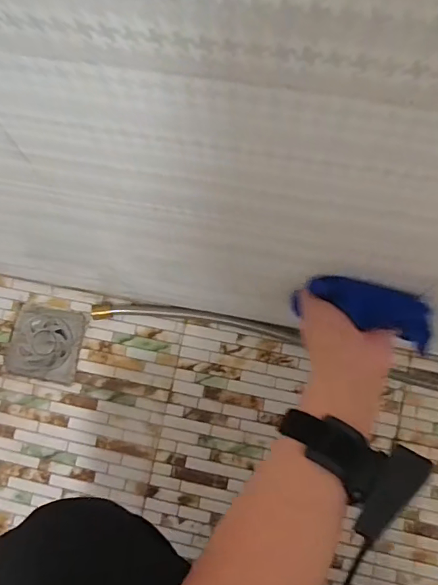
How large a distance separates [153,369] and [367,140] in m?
0.467

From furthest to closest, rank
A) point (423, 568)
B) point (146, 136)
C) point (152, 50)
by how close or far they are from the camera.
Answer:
1. point (423, 568)
2. point (146, 136)
3. point (152, 50)

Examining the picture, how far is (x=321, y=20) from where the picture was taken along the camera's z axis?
18.2 cm

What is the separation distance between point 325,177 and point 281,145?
0.035 m

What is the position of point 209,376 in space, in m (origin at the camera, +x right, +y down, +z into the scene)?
(-0.013, 0.116, 0.636)

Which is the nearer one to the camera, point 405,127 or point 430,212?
point 405,127

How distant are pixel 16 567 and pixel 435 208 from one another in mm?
344

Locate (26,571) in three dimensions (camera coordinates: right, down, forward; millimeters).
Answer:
(-128, 186, 294)

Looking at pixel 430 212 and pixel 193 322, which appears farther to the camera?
pixel 193 322

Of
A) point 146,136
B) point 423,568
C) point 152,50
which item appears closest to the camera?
point 152,50

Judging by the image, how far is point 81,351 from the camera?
2.154 ft

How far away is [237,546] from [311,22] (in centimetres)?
28.2

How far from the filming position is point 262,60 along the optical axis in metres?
0.205

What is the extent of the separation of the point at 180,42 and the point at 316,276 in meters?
0.253

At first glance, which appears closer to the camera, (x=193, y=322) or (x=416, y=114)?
(x=416, y=114)

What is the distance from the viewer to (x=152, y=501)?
592 millimetres

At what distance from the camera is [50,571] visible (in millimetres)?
298

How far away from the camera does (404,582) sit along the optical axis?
0.554 m

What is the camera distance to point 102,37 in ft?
0.696

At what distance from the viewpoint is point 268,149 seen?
0.858 ft

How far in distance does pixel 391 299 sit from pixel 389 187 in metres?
0.167

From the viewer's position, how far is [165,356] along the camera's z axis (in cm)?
64.7

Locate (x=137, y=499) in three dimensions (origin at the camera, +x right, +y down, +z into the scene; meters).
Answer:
(-0.106, 0.270, 0.591)
